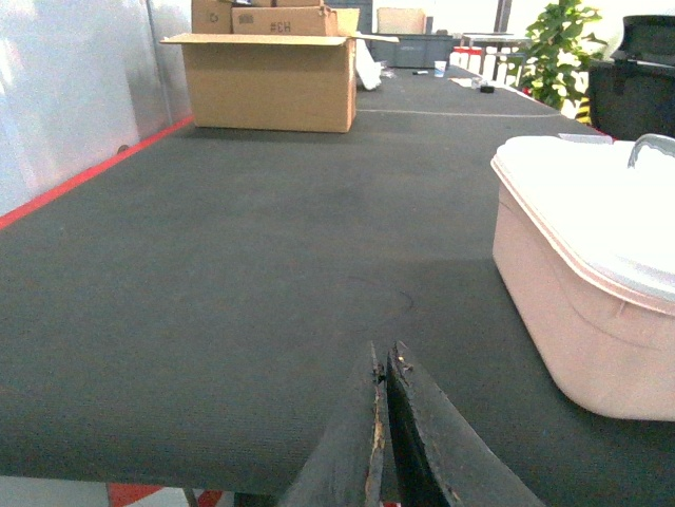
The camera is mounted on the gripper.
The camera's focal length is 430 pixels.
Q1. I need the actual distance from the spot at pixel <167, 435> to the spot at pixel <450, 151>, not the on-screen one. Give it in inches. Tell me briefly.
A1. 37 inches or so.

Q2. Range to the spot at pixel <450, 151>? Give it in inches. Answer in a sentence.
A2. It's 42 inches away.

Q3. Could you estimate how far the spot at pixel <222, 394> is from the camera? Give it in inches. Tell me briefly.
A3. Around 15 inches.

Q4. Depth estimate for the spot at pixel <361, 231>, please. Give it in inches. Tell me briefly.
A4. About 26 inches.

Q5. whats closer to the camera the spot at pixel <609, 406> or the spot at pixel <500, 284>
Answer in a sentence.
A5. The spot at pixel <609, 406> is nearer the lens.

